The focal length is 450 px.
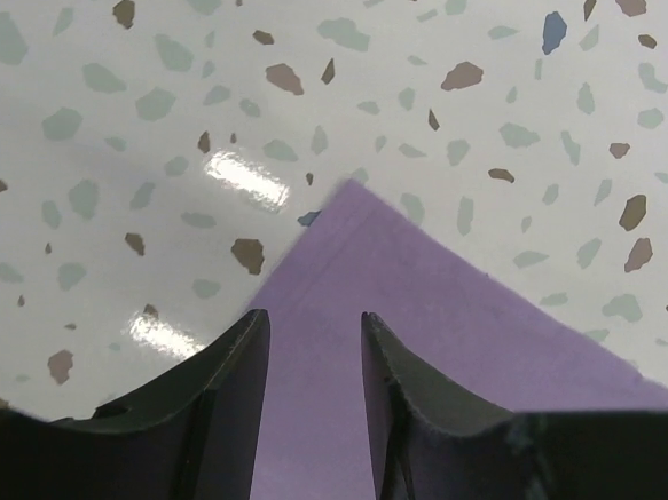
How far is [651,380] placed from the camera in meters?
0.24

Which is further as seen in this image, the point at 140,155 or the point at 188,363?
the point at 140,155

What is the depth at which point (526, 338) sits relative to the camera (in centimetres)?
23.3

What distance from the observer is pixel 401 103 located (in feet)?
0.73

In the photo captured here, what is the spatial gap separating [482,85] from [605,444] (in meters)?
0.22

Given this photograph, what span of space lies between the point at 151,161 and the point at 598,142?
8.98 inches

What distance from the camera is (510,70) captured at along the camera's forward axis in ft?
0.74

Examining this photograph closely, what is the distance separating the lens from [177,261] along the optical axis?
0.22 metres

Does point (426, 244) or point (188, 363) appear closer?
point (188, 363)

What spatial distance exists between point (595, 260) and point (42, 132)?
0.940 ft

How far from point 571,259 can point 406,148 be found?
0.344ft

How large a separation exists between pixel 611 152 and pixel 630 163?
1.2 cm

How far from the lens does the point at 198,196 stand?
8.69 inches

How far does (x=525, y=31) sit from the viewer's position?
22.4 centimetres

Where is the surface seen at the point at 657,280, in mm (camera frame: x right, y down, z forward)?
(173, 17, 235)

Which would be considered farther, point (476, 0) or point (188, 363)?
point (476, 0)

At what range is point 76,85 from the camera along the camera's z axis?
0.21 meters

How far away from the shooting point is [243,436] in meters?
0.10

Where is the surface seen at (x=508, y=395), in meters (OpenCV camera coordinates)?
(0.092, 0.077, 0.234)

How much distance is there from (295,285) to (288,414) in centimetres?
6.7

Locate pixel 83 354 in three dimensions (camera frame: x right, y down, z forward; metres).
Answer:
(-0.125, 0.052, 0.222)
